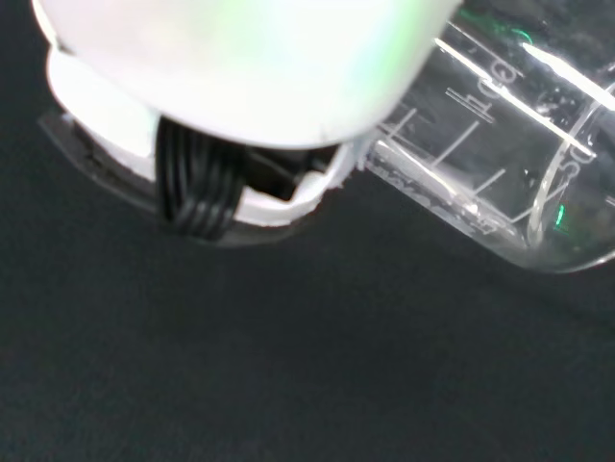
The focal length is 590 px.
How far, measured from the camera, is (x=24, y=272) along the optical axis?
0.231 m

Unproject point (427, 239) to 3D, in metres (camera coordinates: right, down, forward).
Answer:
(0.051, 0.003, 0.257)

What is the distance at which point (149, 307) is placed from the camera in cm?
23.5

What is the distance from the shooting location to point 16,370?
0.224m

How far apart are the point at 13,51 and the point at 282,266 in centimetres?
14.2

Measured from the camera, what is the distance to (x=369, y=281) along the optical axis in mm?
250

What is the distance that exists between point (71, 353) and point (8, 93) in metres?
0.109

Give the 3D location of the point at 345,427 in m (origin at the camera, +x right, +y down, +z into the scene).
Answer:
(0.014, 0.079, 0.238)

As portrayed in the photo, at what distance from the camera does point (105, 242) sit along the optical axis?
9.34 inches

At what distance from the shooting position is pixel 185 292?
0.782ft

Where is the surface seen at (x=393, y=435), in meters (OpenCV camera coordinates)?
(0.034, 0.083, 0.240)

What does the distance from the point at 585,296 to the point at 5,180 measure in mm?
250

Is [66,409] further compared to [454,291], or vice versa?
[454,291]

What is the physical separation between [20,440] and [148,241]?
87mm

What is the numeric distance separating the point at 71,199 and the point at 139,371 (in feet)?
0.243

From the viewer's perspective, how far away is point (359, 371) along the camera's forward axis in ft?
0.797

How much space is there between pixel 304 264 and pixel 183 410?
0.246 ft

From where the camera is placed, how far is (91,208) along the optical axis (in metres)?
0.239

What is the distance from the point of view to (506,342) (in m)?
0.254
